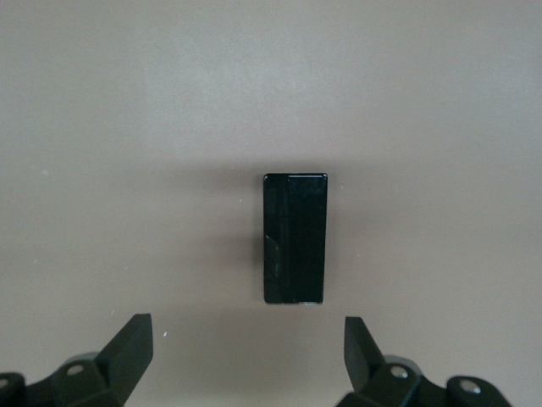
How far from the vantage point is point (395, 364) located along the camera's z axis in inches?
4.29

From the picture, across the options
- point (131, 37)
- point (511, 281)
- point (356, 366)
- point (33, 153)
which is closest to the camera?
point (356, 366)

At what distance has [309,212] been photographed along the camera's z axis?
366mm

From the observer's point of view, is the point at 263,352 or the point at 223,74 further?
the point at 263,352

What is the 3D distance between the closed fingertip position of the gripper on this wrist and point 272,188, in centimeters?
21.2

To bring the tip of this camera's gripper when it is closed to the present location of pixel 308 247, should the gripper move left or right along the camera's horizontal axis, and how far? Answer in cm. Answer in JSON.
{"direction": "right", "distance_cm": 5.2}

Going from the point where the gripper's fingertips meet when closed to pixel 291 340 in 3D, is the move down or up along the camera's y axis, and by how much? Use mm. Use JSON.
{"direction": "down", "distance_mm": 113}

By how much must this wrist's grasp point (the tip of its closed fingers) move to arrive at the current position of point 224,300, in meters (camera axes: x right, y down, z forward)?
(-0.048, 0.057, 0.237)

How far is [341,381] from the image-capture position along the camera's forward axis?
435 mm

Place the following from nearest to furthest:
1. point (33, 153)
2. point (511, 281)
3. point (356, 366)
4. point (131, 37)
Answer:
point (356, 366) → point (131, 37) → point (33, 153) → point (511, 281)

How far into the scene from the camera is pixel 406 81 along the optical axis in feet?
1.15

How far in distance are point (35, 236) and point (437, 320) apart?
0.50m

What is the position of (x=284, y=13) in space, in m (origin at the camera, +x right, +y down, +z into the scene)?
(0.011, -0.194, 0.330)

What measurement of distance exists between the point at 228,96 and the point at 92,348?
1.146 ft

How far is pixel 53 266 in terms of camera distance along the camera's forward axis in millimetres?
380

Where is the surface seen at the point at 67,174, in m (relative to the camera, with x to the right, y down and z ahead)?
(-0.226, -0.034, 0.357)

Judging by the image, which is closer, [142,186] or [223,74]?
[223,74]

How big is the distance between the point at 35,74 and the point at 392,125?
379mm

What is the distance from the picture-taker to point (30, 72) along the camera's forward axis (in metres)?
0.33

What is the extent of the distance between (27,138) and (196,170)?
18.2 cm

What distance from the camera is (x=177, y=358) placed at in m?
0.42

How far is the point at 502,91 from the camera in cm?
35.7

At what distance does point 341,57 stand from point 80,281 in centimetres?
39.1

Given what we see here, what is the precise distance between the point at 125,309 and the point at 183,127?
0.23 meters

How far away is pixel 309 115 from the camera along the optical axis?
1.163 ft

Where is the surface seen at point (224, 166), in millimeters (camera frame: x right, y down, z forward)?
(-53, -42, 363)

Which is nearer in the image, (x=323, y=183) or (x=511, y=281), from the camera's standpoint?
(x=323, y=183)
